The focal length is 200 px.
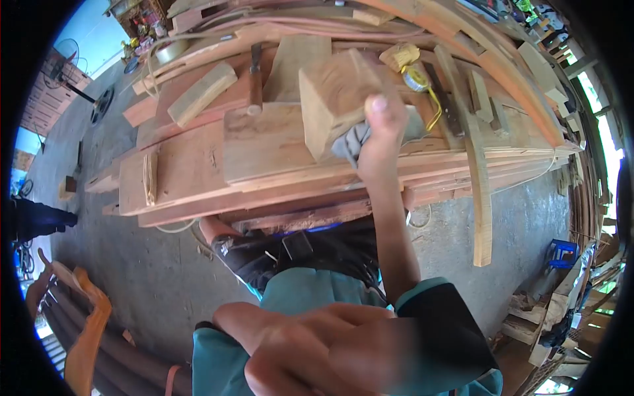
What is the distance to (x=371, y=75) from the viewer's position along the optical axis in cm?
11.9

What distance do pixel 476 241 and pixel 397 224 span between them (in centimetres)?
31.0

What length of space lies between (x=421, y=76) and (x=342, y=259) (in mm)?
462

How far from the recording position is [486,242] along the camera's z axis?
0.350 meters

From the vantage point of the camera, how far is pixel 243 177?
1.207 ft

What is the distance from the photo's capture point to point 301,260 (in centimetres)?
39.3

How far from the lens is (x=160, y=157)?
0.376 m

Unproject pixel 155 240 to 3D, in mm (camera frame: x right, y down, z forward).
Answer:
(-1022, 225, 926)

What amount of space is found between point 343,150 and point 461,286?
1.457 m

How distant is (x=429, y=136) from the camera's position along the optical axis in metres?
0.392

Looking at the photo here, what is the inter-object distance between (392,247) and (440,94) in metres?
0.424

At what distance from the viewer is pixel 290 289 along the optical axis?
0.263m

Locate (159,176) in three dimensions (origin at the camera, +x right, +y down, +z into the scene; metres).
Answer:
(-0.389, -0.068, 0.370)

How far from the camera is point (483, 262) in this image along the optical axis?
1.137 ft

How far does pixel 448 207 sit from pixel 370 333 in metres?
1.287

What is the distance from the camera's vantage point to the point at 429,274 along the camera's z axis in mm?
1074

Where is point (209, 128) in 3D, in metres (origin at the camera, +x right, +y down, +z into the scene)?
(-0.259, -0.178, 0.396)
